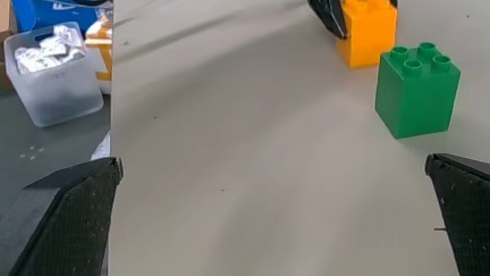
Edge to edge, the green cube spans 4.2 centimeters.
